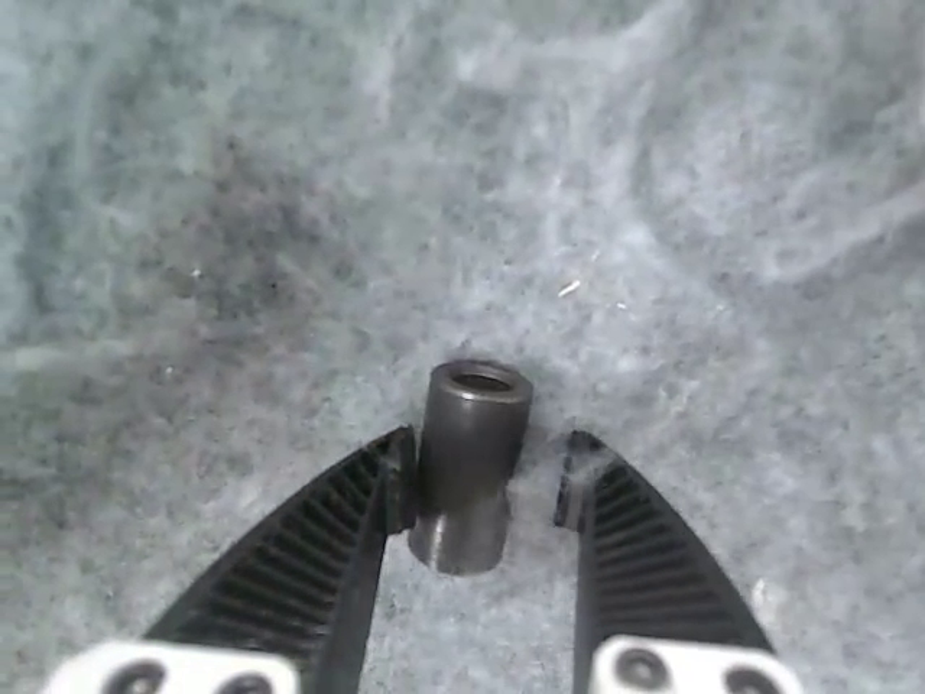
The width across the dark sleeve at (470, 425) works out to 1.7 cm.
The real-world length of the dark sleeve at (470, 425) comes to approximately 4.0 cm.
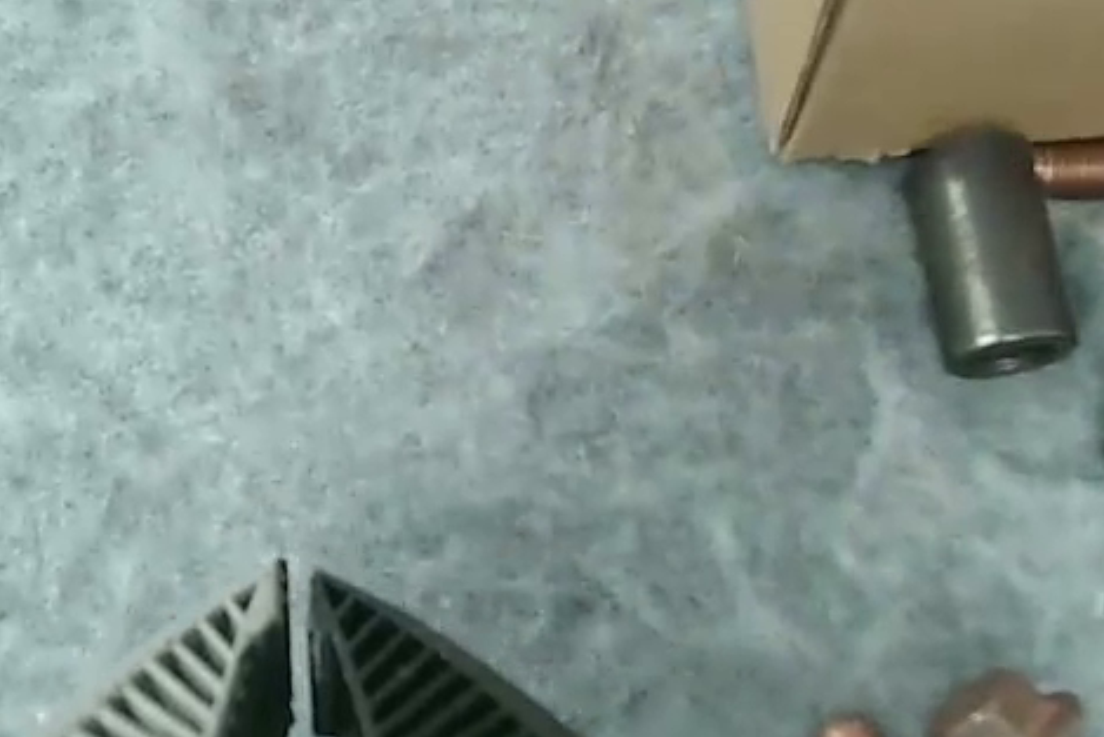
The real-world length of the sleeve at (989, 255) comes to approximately 3.6 cm.
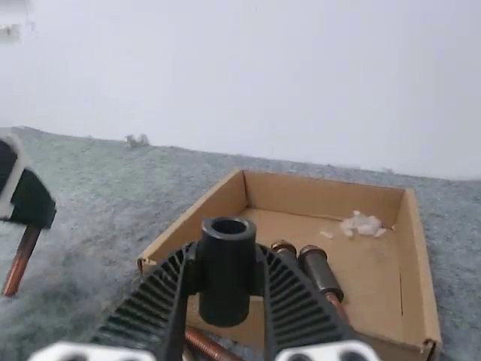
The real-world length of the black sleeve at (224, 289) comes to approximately 3.7 cm.
